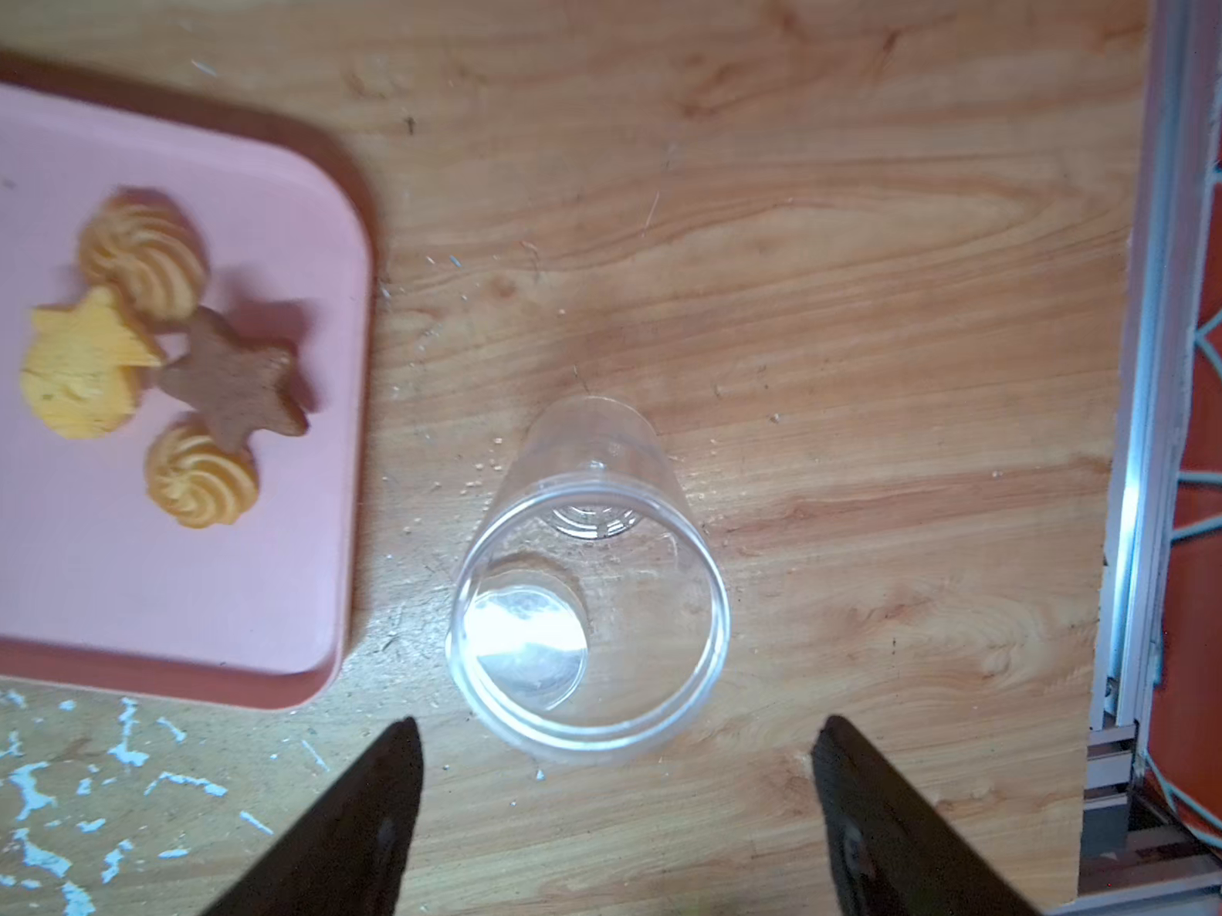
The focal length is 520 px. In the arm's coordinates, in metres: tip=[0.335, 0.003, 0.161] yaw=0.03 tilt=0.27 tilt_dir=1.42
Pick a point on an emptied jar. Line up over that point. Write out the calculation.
Emptied jar: at (592, 577)
Going straight down, the gripper lands at: (608, 507)
Error right in the picture ~ -0.008 m
Error up in the picture ~ -0.031 m
Picture right, in the arm's axes = (cos(yaw), sin(yaw)) = (cos(0.03), sin(0.03)) = (1.000, 0.030)
Picture up, in the arm's axes = (-sin(yaw), cos(yaw)) = (-0.030, 1.000)
Move = error right * picture right + error up * picture up = -0.008 * (1.000, 0.030) + (-0.031) * (-0.030, 1.000) = (-0.007, -0.031) m
Goal = tip + move = (0.335, 0.003) + (-0.007, -0.031) = (0.328, -0.028) m
Distance to move = sqrt((-0.007)**2 + (-0.031)**2) = 0.032 m
Lined up before the move (within 0.02 m)? 0.032 >= 0.02, so no
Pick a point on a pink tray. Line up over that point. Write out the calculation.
Pink tray: at (55, 600)
Going straight down, the gripper lands at: (608, 507)
Error right in the picture ~ -0.244 m
Error up in the picture ~ -0.039 m
Picture right, in the arm's axes = (cos(yaw), sin(yaw)) = (cos(0.03), sin(0.03)) = (1.000, 0.030)
Picture up, in the arm's axes = (-sin(yaw), cos(yaw)) = (-0.030, 1.000)
Move = error right * picture right + error up * picture up = -0.244 * (1.000, 0.030) + (-0.039) * (-0.030, 1.000) = (-0.243, -0.046) m
Goal = tip + move = (0.335, 0.003) + (-0.243, -0.046) = (0.092, -0.043) m
Distance to move = sqrt((-0.243)**2 + (-0.046)**2) = 0.247 m
Lined up before the move (within 0.02 m)? 0.247 >= 0.02, so no
